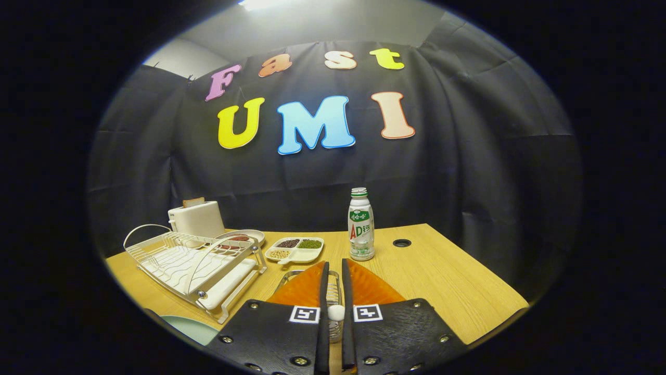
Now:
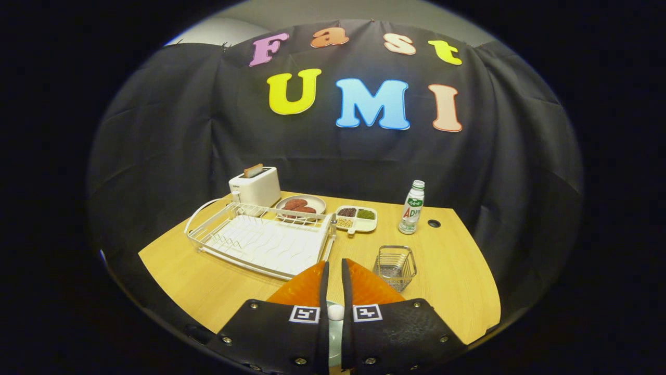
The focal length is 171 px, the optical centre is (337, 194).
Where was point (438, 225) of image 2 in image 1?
[408, 244]
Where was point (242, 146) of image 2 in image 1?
[194, 185]
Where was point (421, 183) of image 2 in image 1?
[362, 189]
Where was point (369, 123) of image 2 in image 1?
[311, 145]
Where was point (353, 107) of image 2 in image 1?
[293, 131]
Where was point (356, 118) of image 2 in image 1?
[297, 142]
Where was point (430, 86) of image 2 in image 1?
[372, 96]
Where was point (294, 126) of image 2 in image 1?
[240, 160]
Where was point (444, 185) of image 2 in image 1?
[409, 200]
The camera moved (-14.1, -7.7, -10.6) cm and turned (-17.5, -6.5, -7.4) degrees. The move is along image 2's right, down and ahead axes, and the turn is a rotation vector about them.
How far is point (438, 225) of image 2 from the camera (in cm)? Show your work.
In image 1: (408, 244)
Lens distortion: too large to triangulate
Depth by eye: about 55.5 cm
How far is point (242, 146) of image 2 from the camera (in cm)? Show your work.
In image 1: (194, 185)
Lens distortion: too large to triangulate
Depth by eye: about 83.8 cm
